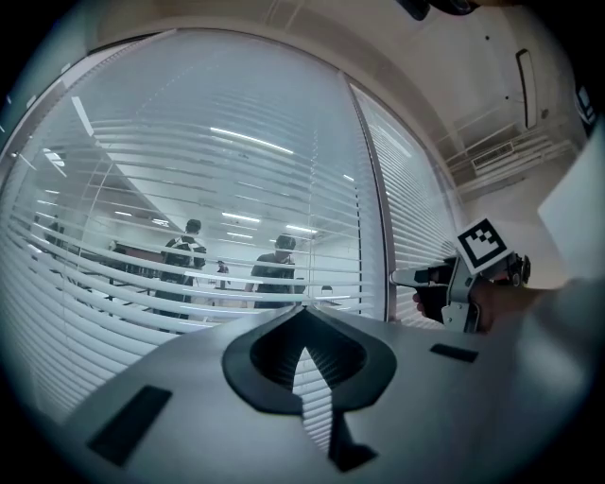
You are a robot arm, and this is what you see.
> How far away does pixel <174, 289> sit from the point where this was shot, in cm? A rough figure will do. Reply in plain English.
The distance between the lens and pixel <174, 289> is 12 cm.
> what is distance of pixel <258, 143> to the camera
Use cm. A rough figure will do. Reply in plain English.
Seen from the camera, pixel <258, 143> lies at a depth of 21 cm.
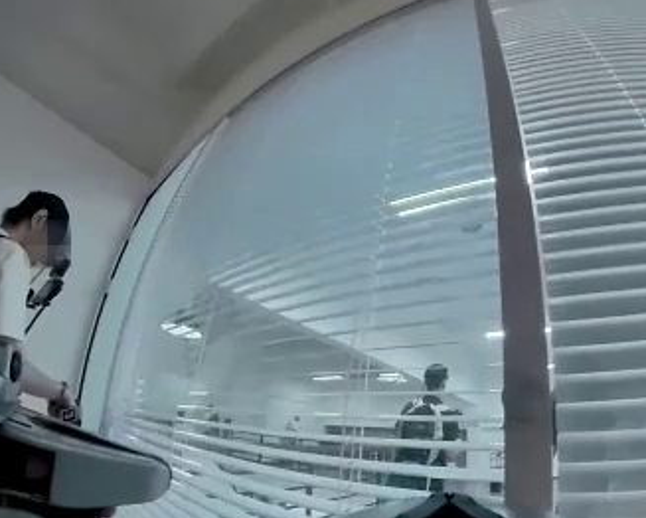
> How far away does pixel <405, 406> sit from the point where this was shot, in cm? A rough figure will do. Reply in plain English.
The distance between the lens and pixel <405, 406> is 23 cm.
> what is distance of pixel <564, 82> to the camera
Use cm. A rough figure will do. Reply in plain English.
Seen from the camera, pixel <564, 82> lies at a depth of 30 cm.
